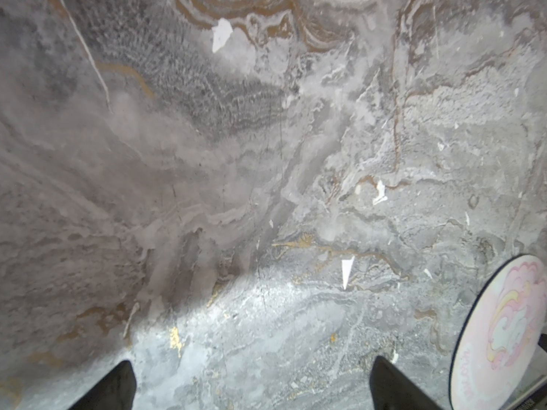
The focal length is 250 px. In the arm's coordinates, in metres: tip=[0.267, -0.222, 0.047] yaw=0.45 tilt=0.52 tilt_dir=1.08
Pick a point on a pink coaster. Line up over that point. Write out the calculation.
Pink coaster: at (497, 345)
Spot straight below the gripper: (226, 322)
Gap right in the picture ≈ 0.285 m
Gap up in the picture ≈ -0.090 m
Picture right, in the arm's axes = (cos(yaw), sin(yaw)) = (cos(0.45), sin(0.45)) = (0.900, 0.435)
Picture up, in the arm's axes = (-sin(yaw), cos(yaw)) = (-0.435, 0.900)
Move = gap right * picture right + gap up * picture up = 0.285 * (0.900, 0.435) + (-0.090) * (-0.435, 0.900) = (0.296, 0.043) m
Goal = tip + move = (0.267, -0.222) + (0.296, 0.043) = (0.563, -0.179) m
Distance to move = sqrt(0.296^2 + 0.043^2) = 0.299 m
Lined up before the move (within 0.02 m)? 0.299 >= 0.02, so no
